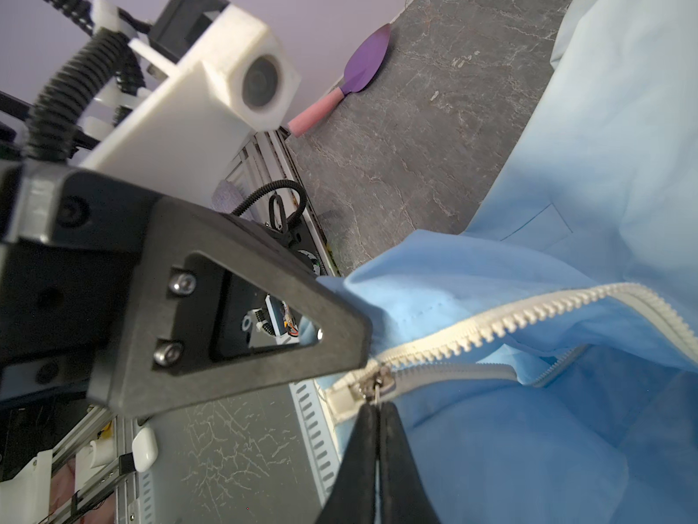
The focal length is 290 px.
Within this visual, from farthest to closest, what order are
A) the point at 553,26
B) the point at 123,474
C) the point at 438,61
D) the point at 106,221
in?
the point at 123,474, the point at 438,61, the point at 553,26, the point at 106,221

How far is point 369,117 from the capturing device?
43.4 cm

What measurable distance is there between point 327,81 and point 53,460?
92.4cm

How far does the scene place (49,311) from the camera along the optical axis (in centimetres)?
8.9

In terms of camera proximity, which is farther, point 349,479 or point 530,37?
point 530,37

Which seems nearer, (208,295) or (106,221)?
(106,221)

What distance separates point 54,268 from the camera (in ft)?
0.287

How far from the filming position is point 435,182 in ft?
1.150

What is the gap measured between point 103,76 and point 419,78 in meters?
0.385

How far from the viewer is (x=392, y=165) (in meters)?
0.392

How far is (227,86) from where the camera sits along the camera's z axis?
10.9 centimetres

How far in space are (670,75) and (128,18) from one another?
30.1 cm

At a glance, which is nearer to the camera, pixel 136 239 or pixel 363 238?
pixel 136 239

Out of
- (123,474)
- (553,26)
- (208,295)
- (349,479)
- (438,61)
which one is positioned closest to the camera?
(349,479)

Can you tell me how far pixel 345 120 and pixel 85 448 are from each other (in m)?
0.805

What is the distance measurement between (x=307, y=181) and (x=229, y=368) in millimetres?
413

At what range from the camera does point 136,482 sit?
559 millimetres

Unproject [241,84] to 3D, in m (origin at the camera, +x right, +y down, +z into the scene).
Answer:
(-0.040, -0.062, 0.112)

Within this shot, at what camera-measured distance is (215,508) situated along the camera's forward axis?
0.444 m

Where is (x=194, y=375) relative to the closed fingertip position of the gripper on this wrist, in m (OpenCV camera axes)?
(-0.056, -0.015, 0.002)

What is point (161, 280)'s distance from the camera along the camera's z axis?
9.8 cm

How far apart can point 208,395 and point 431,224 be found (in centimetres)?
29.6

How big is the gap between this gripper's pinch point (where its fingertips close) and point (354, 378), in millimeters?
13

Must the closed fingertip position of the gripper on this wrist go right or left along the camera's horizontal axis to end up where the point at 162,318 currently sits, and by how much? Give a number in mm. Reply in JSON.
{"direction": "left", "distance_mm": 66}

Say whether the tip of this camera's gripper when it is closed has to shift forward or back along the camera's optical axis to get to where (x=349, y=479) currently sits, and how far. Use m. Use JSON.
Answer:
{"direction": "back", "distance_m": 0.028}

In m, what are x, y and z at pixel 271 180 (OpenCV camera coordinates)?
(-0.133, -0.136, 0.530)

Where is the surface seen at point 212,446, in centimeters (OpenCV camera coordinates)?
(-20.2, 25.9, 47.2)
